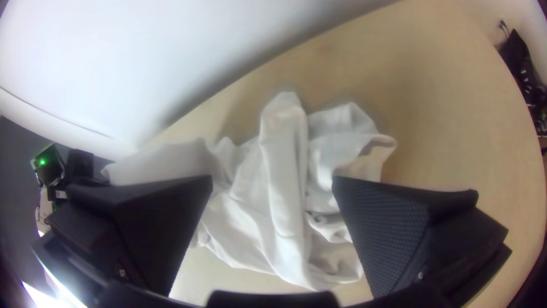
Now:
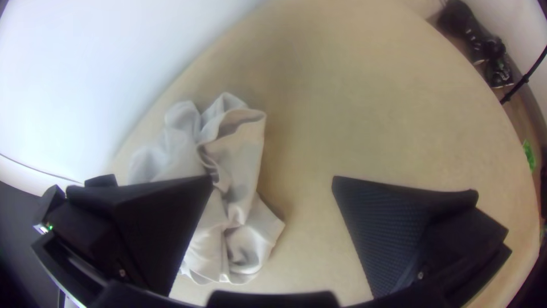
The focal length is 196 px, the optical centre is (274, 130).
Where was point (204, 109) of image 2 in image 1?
[313, 110]
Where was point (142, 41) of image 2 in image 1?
[223, 8]
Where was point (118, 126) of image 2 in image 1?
[173, 91]
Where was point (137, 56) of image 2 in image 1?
[213, 22]
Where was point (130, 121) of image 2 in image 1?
[188, 88]
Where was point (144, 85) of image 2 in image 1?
[214, 54]
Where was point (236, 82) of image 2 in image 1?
[355, 90]
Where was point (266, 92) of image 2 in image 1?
[390, 112]
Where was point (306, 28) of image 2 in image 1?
[429, 55]
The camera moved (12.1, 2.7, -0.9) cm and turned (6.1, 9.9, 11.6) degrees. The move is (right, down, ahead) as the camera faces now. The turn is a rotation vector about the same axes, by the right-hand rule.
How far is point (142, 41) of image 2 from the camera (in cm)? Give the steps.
In image 1: (223, 8)
Lens distortion: too large to triangulate
Depth by eye ≈ 42.9 cm
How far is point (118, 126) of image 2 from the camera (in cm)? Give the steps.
In image 1: (173, 91)
Lens distortion: too large to triangulate
Depth by eye ≈ 62.6 cm
